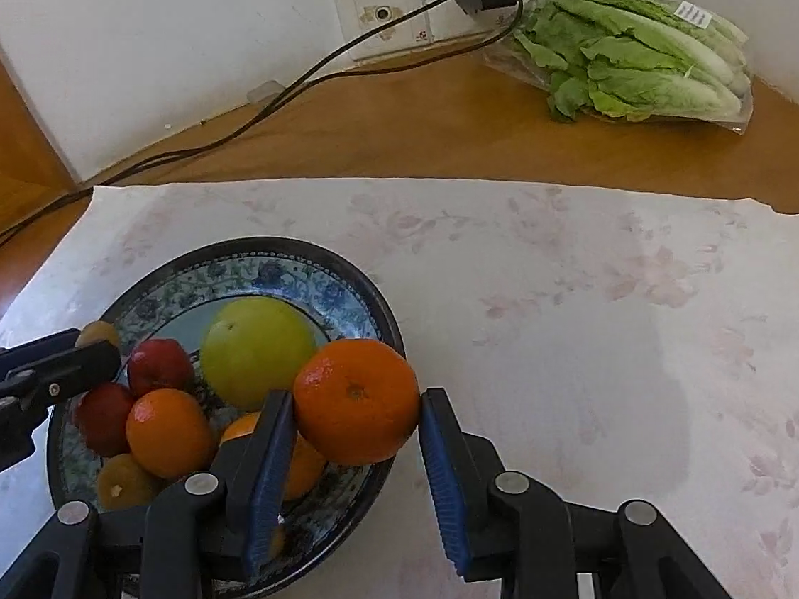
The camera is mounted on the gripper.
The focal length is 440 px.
A gripper closing on the orange at 355,387 needs an opening of about 3.3 centimetres.
The vector from the small brown fruit at 98,334 to the green apple at 256,351 has a length of 8.6 centimetres.
In terms of distance to the camera, between the small brown fruit at 98,334 and the green apple at 256,351 the larger belongs to the small brown fruit.
The distance between the camera and the orange at 355,387 comes out to 11.0 centimetres.
